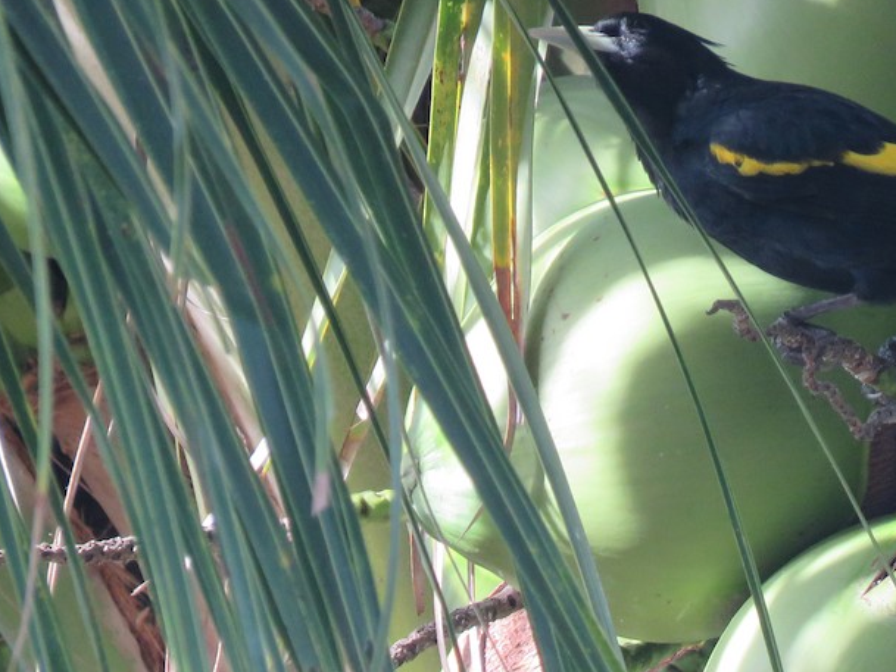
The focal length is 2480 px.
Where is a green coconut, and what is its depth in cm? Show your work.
Location: (661, 422)
Edge pixels: (537, 246), (787, 559)
Span in pixels = sqrt((787 - 537)**2 + (559 - 246)**2) = 401 px
True span ~ 13.5 cm
Depth = focal length * true span / span in pixels = 2480 * 13.5 / 401 = 83.5 cm
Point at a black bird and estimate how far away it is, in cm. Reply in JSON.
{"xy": [864, 205], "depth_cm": 102.0}
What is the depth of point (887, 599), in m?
0.788
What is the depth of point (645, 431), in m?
0.818
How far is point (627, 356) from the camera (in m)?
0.824
